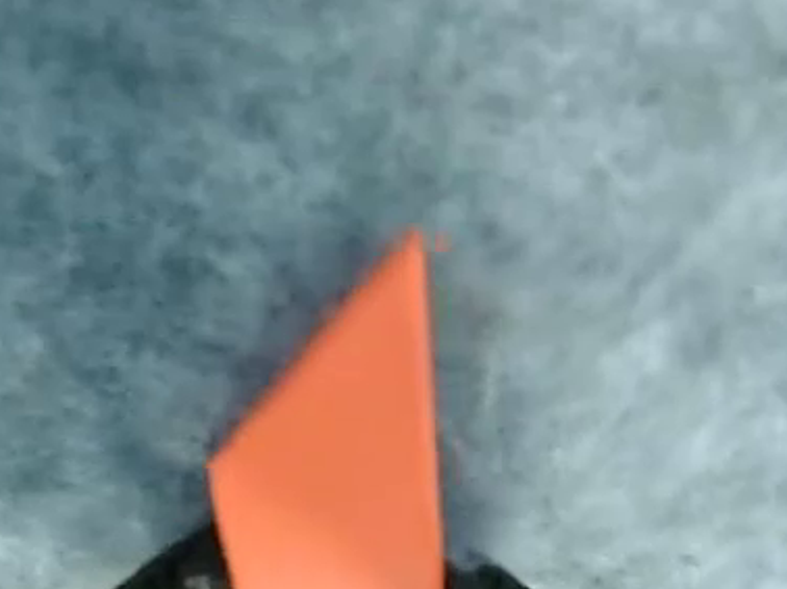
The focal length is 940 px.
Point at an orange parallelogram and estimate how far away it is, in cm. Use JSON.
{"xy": [332, 513], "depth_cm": 9.5}
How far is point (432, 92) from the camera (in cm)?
8.6
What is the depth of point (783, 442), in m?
0.100
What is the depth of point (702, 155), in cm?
8.8
